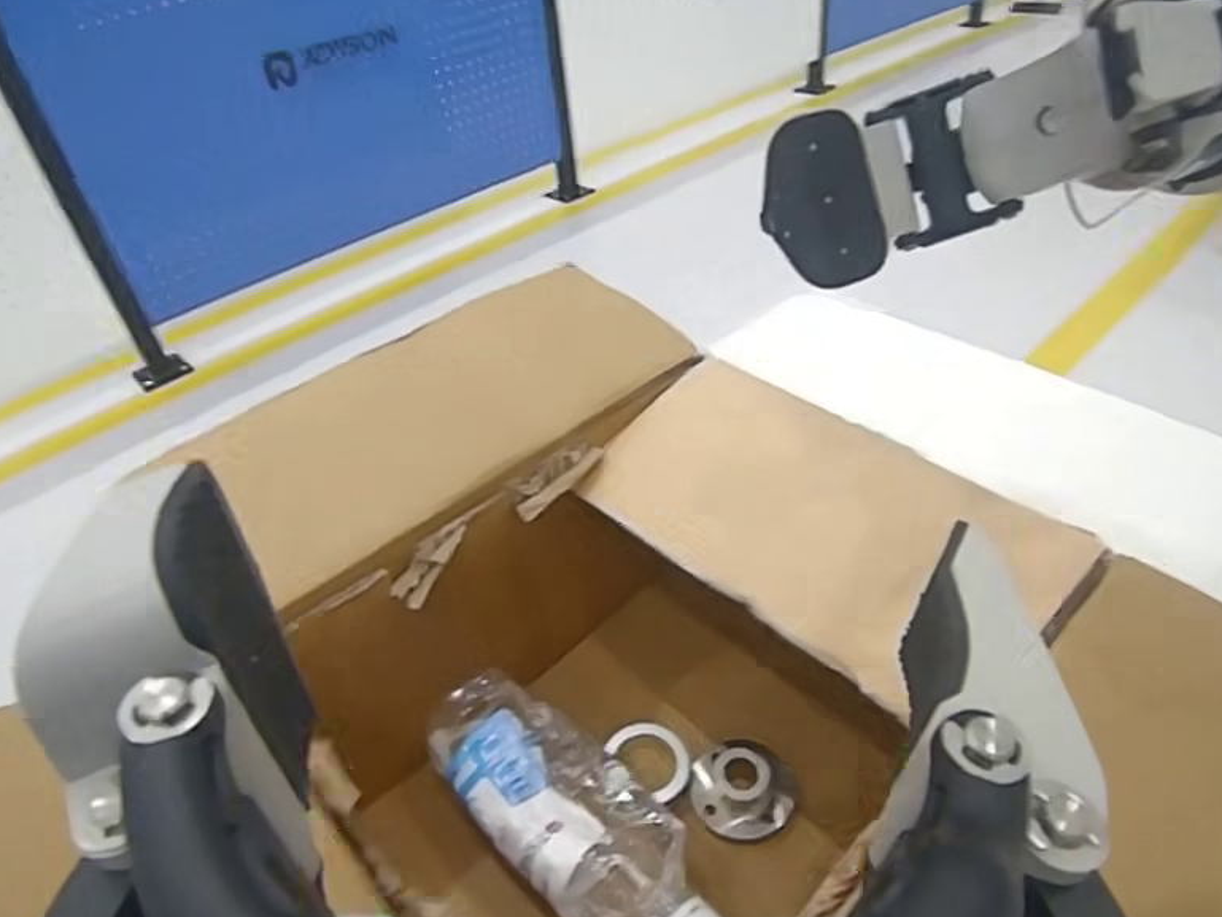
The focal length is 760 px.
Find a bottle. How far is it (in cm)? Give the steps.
Pixel: (563, 812)
Edges: (526, 877), (629, 774)
Size in the image = √((629 − 526)² + (877 − 774)²) = 146 px
Actual size ≈ 7.3 cm
Distance from the camera = focal length × actual size / size in the image = 760 × 7.3 / 146 = 38.0 cm
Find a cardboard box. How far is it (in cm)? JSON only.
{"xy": [534, 487], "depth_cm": 40.8}
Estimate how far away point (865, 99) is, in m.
3.171
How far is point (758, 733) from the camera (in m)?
0.438
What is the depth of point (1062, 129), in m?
0.224
